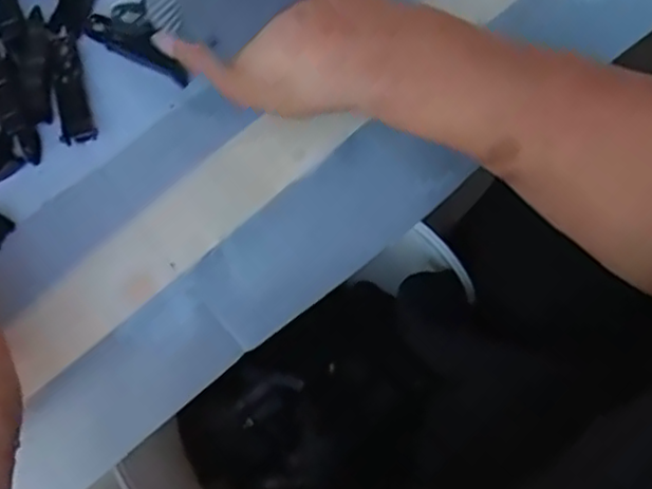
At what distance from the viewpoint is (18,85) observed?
14.58 inches

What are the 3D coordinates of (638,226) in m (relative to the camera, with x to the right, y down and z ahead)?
(0.142, -0.008, 0.326)

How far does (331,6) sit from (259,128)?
7.0 cm

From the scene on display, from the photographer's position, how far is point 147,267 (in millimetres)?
350

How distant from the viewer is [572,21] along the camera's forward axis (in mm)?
374

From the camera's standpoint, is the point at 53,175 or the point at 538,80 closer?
the point at 538,80

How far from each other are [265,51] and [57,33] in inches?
5.46

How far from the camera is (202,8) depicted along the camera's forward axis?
0.32m

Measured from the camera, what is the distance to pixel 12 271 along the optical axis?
1.150 ft

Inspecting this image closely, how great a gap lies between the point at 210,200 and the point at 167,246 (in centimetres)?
3.1

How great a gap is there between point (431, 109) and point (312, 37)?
0.200ft

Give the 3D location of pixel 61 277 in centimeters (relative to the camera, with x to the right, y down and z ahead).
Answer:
(-12.8, 1.6, 35.1)

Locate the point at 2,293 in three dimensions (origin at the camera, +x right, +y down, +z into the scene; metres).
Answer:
(-0.154, 0.023, 0.347)

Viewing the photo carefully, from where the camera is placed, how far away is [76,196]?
1.187 feet

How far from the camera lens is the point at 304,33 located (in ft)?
1.02

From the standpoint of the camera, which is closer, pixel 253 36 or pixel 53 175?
pixel 253 36

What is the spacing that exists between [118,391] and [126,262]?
0.06 m

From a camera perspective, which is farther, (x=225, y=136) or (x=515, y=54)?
(x=225, y=136)

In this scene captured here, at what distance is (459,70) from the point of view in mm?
313

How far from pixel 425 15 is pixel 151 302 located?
185 mm

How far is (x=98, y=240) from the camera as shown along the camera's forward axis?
1.168 ft
